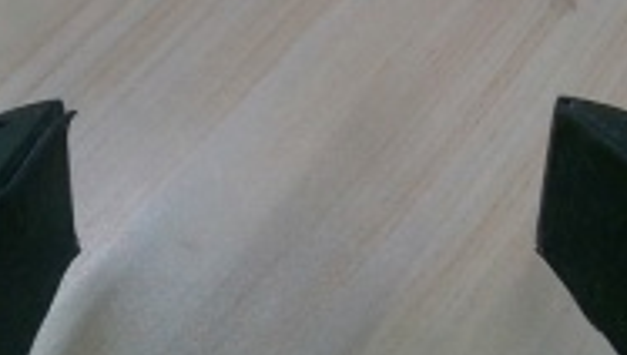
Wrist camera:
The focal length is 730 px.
Please tell me the depth of the spot at pixel (491, 179) as seen from the camera. [cm] Round it. Tell me briefly.
Answer: Somewhere near 15 cm.
depth of the spot at pixel (340, 25)
[cm] Round it. Answer in a sentence.
Answer: The spot at pixel (340, 25) sits about 16 cm away.
I'm wondering how far the spot at pixel (192, 349) is from the spot at pixel (155, 58). [cm] Round it. Tell me briefly.
Answer: Roughly 6 cm.
